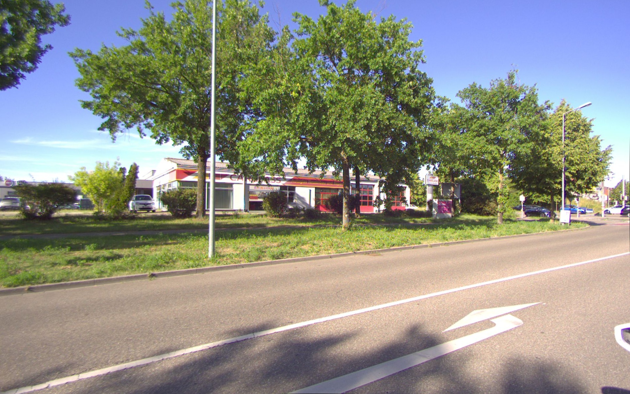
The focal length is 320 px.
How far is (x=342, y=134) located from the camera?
11499mm

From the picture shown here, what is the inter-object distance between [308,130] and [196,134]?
19.1 feet

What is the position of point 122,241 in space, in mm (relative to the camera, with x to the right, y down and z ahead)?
(-6341, 1305, 10517)

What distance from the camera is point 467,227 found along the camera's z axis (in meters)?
16.8

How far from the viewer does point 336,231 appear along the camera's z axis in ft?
44.8

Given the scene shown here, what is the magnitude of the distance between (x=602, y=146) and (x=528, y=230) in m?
12.8

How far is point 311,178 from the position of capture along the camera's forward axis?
36.3m

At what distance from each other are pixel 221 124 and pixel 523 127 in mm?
17439

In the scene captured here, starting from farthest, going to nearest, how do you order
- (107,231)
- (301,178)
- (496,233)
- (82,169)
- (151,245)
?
1. (301,178)
2. (82,169)
3. (496,233)
4. (107,231)
5. (151,245)

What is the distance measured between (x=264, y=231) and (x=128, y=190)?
2741 centimetres

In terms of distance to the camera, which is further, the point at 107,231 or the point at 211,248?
the point at 107,231

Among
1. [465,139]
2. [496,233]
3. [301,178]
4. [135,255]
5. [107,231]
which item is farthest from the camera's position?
[301,178]

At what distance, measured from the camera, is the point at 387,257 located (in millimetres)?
9608

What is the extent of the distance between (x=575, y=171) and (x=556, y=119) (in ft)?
14.0

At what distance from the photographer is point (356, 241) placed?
1175cm

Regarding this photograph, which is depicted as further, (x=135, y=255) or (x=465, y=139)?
(x=465, y=139)

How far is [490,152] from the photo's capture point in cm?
1985

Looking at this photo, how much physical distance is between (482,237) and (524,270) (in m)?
8.73

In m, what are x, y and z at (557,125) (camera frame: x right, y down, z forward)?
(19.25, -5.65, 25.85)

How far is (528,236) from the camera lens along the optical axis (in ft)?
52.2

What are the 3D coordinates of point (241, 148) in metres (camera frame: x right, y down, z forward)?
(-3.28, -2.12, 13.95)

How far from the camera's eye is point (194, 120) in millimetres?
16315

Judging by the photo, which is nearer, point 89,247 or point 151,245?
point 89,247
